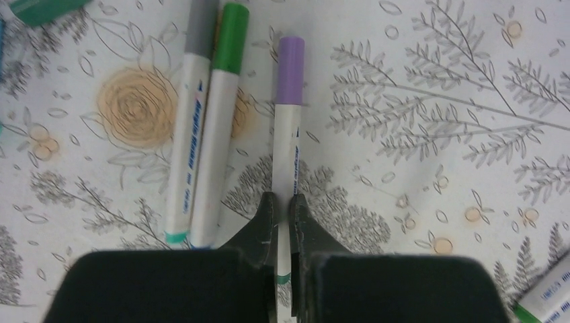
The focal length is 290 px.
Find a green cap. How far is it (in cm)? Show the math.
Location: (230, 37)
Opposite edges: (217, 35), (245, 40)
Apparent size = √((245 − 217)² + (40 − 35)²) = 28 px
Real size ≈ 1.2 cm
Distance = focal length × real size / apparent size = 290 × 1.2 / 28 = 12.4 cm
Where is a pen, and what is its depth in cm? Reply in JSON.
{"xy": [286, 149], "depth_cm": 13.6}
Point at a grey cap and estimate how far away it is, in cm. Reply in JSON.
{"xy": [199, 27], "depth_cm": 13.3}
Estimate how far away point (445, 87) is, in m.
0.147
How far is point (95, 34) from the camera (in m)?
0.137
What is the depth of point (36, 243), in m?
0.153
